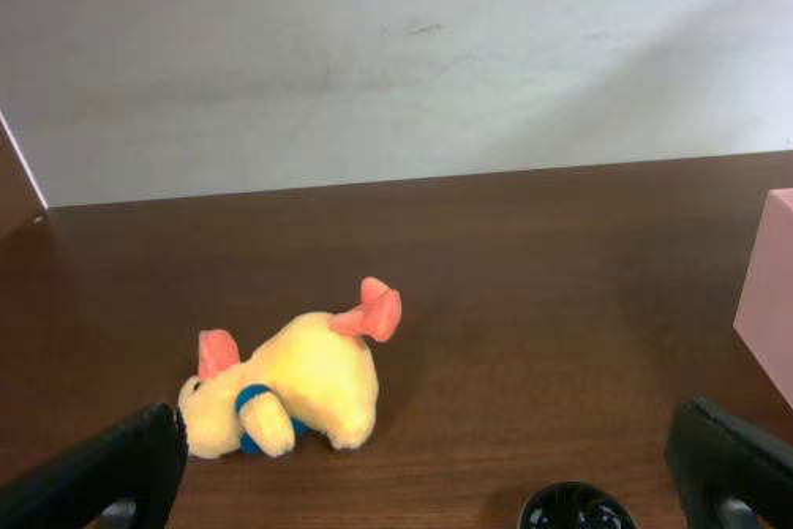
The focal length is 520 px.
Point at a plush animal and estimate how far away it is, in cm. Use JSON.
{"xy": [304, 387], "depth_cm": 28.7}
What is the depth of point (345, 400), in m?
0.287
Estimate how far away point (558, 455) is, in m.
0.279
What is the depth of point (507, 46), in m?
0.547
